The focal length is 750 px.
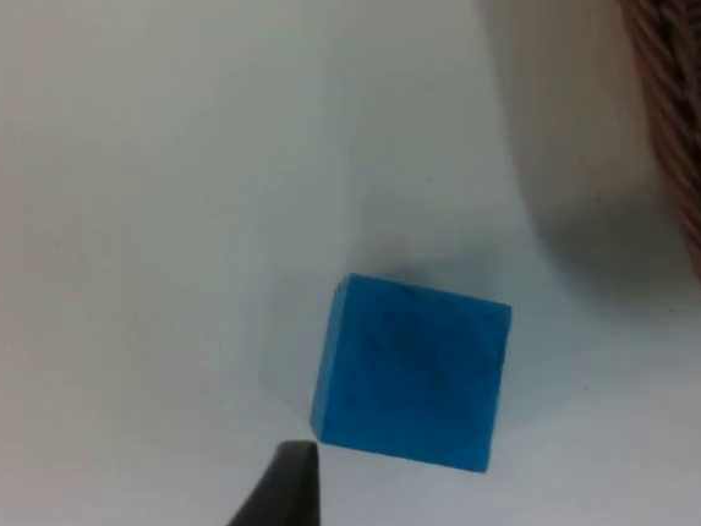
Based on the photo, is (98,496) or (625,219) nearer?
(98,496)

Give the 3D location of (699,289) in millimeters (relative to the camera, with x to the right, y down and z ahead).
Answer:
(128, 10, 279)

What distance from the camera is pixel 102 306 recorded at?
0.25 meters

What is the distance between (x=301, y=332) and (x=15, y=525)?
0.368ft

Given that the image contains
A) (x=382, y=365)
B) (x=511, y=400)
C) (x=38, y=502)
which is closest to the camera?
(x=382, y=365)

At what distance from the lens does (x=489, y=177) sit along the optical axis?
0.28 meters

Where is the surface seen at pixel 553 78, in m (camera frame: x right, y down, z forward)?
(0.075, -0.068, 0.283)

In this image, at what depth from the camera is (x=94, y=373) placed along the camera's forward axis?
0.25 metres

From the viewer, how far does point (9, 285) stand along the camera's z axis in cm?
25.2

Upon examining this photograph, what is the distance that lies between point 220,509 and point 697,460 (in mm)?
170

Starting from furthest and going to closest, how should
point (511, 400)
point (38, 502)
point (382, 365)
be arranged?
point (511, 400) > point (38, 502) > point (382, 365)

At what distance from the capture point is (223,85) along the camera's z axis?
0.27m

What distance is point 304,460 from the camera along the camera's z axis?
0.360 feet

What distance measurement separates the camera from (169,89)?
0.27 meters

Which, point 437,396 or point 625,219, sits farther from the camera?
point 625,219

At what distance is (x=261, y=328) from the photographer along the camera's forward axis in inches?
10.22

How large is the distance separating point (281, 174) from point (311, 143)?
0.01 metres

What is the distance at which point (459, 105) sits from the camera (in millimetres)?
278

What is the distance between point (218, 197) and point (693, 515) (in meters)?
0.20

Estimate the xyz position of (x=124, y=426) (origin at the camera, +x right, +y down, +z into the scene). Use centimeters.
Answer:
(-7.6, 5.5, 25.1)

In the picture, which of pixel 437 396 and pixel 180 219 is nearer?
pixel 437 396

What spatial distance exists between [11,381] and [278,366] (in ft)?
0.29

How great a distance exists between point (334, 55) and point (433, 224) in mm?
71
